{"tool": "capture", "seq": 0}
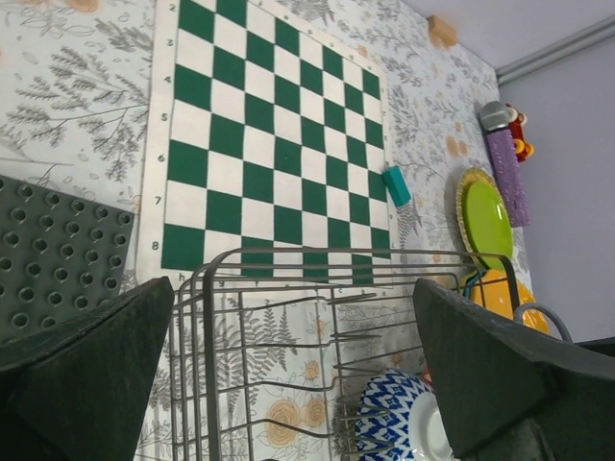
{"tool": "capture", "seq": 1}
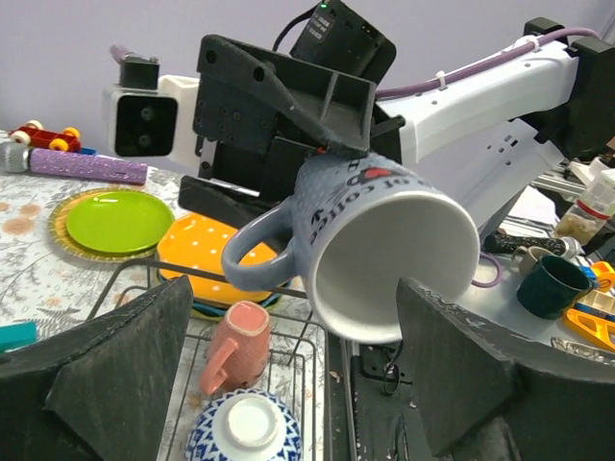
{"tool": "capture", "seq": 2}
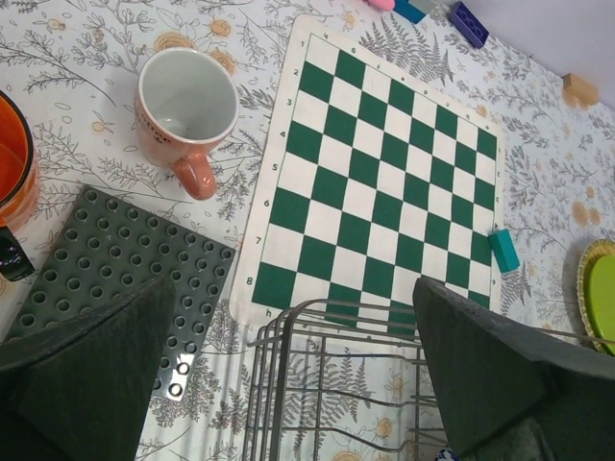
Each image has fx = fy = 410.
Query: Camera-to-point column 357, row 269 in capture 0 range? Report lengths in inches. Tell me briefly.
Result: 18.8 inches, roughly.
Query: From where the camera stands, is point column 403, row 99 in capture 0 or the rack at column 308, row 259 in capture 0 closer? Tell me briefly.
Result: The rack at column 308, row 259 in capture 0 is nearer.
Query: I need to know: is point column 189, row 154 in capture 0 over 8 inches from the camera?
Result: Yes.
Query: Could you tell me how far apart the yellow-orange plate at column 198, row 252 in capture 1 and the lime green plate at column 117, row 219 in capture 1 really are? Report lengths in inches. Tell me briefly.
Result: 5.9 inches or so.
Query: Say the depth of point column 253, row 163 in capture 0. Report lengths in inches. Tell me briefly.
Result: It's about 15.8 inches away.
